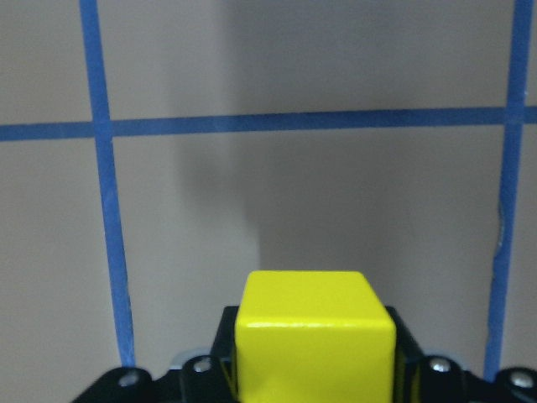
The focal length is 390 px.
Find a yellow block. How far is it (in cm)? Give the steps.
Pixel: (315, 331)
Edges: (235, 337), (394, 337)
Apparent size = 394 - 235 = 159 px
Real size ~ 5.2 cm
Distance = focal length * real size / apparent size = 390 * 5.2 / 159 = 12.8 cm
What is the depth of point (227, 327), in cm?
13.1
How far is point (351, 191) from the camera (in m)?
0.237
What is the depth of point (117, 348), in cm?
26.7
